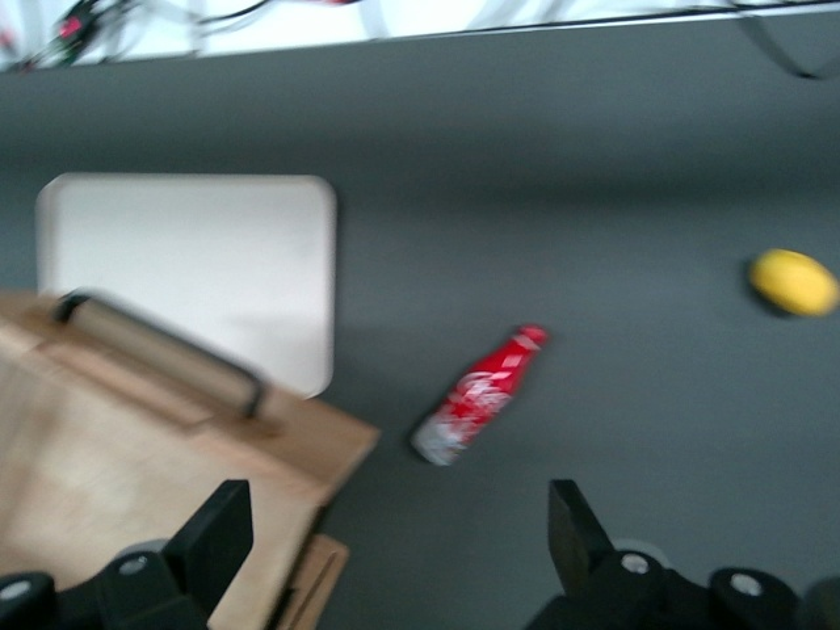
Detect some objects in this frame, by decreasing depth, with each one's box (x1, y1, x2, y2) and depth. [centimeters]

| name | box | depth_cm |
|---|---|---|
| white tray | [38, 173, 335, 396] | 62.4 |
| red bottle | [412, 326, 547, 465] | 56.1 |
| yellow lemon | [749, 249, 840, 316] | 51.6 |

